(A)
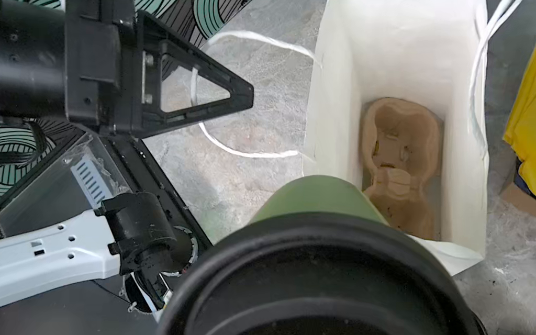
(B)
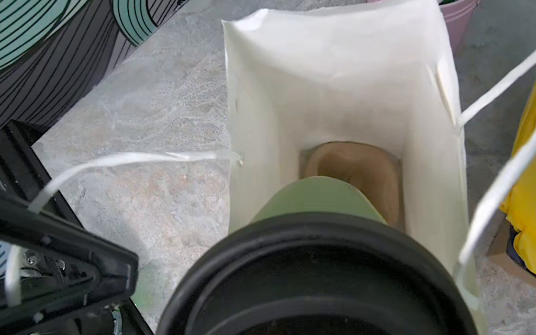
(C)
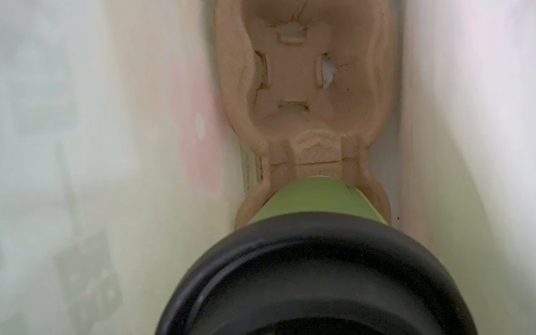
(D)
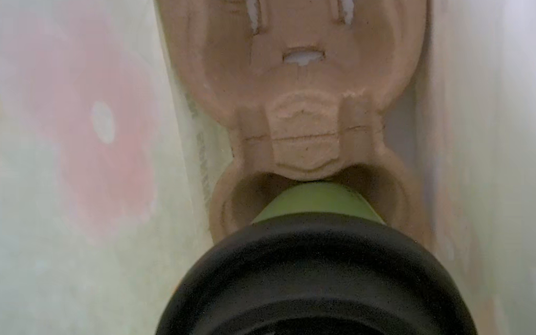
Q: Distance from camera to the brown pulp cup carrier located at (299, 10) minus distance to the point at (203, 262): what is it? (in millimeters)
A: 98 mm
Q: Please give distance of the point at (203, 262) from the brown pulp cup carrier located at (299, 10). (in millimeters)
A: 140 mm
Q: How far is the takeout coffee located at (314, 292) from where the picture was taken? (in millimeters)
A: 75 mm
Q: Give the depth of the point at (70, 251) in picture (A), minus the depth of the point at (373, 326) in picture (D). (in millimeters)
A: 319 mm
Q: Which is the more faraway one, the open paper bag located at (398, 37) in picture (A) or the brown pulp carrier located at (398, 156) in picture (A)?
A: the brown pulp carrier
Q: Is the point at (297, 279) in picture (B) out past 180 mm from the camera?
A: no
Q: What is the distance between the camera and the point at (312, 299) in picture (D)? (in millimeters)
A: 74 mm
